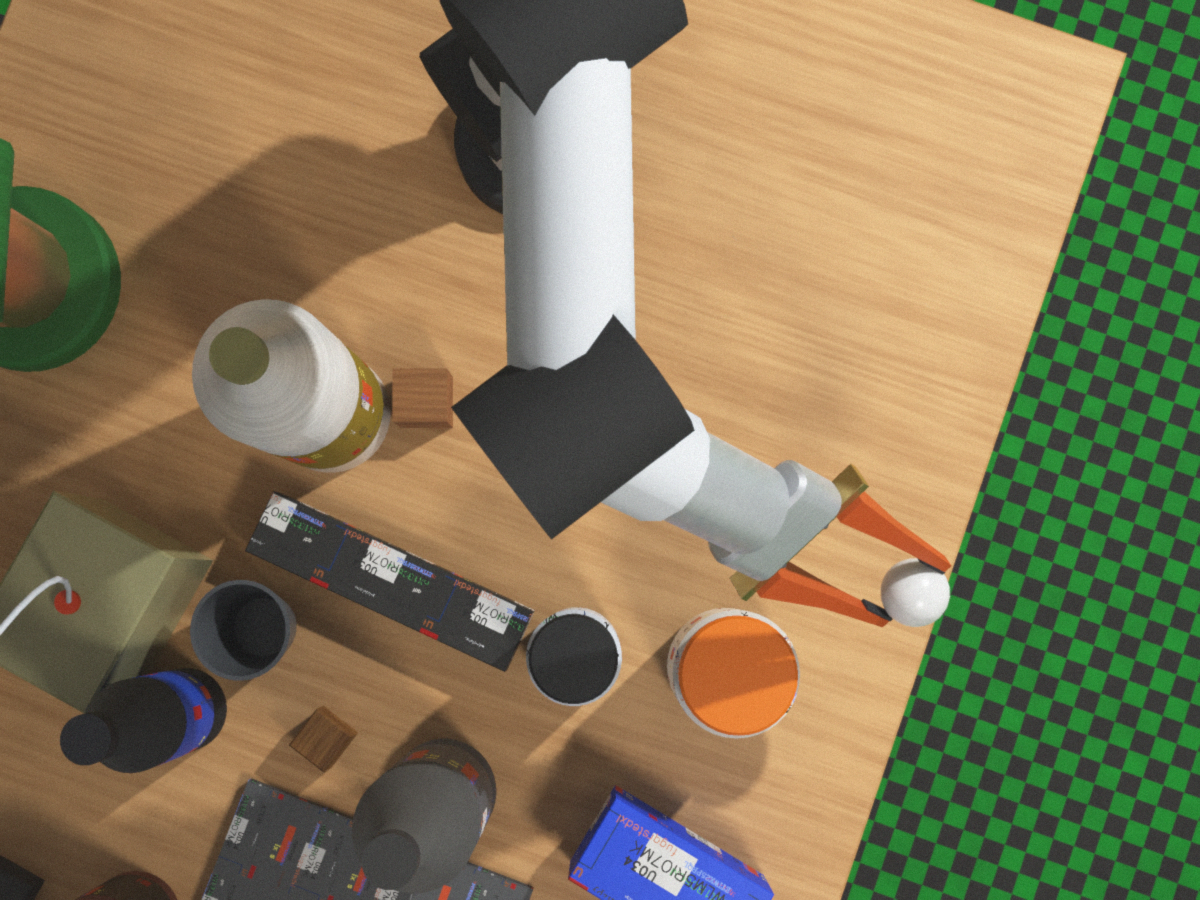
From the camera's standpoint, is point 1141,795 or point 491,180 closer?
point 491,180

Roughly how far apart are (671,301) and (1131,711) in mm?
1001

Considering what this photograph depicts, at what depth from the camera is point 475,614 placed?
1160mm

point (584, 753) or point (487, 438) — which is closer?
point (487, 438)

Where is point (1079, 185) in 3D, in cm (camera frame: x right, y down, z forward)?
(35.6, -19.7, 122.1)

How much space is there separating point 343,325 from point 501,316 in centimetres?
11.7

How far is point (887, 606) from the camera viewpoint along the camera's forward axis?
102.2cm

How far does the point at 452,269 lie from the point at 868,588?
0.385 metres

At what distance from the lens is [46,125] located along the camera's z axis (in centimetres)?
122.7

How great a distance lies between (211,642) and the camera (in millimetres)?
1144

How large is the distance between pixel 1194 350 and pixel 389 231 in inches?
44.84

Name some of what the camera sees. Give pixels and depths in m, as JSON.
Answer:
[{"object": "bottle", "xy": [289, 387], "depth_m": 0.941}]

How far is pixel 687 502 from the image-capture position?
33.03 inches

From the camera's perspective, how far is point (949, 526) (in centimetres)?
120.1

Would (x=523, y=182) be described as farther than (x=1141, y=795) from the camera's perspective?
No

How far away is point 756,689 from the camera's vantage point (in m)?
1.068

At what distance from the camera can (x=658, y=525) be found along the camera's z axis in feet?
3.943

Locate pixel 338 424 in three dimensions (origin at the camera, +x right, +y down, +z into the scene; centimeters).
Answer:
(-16.3, -1.6, 102.6)
